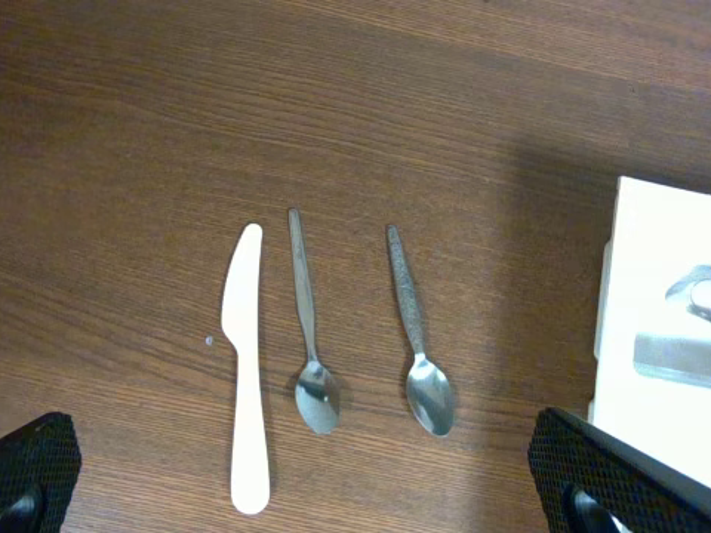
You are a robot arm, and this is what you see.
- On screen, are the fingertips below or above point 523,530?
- above
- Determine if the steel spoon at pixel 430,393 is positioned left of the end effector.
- no
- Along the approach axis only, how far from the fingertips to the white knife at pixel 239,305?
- 19.2cm
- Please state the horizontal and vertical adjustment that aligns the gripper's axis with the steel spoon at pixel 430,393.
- right 7.6cm, then down 12.8cm
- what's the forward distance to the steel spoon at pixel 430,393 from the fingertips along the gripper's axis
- 16.2cm
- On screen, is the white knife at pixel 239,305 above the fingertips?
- yes
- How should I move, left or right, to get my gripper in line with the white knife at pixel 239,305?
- left
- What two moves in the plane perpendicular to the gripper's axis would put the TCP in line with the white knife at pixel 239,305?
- left 4.3cm, then down 8.3cm
